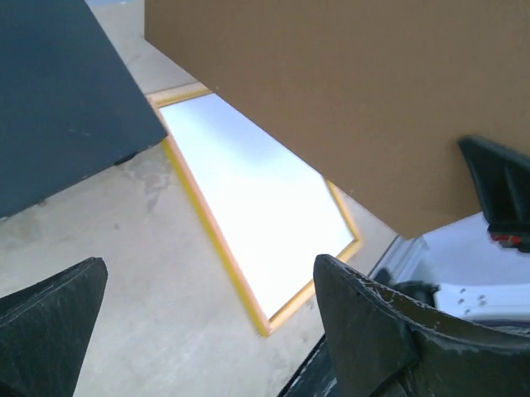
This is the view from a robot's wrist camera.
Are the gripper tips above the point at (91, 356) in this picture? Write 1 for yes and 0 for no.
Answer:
1
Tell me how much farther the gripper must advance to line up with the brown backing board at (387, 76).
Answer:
197 mm
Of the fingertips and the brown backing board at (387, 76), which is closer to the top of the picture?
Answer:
the brown backing board at (387, 76)
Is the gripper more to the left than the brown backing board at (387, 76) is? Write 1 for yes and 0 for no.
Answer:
1
